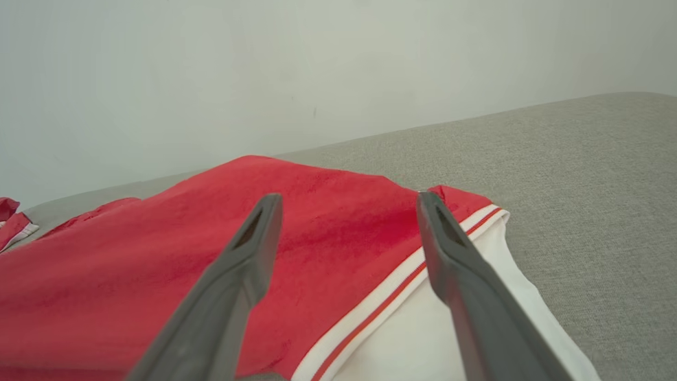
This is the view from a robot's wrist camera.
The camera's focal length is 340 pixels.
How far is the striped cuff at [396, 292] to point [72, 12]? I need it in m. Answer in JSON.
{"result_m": 0.751}
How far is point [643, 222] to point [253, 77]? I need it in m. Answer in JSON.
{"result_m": 0.596}
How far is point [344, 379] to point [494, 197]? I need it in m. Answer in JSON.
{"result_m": 0.182}
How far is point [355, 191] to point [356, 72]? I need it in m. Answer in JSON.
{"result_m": 0.411}
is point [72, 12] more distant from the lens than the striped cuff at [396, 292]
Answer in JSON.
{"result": true}
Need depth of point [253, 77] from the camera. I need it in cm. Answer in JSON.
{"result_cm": 62.6}
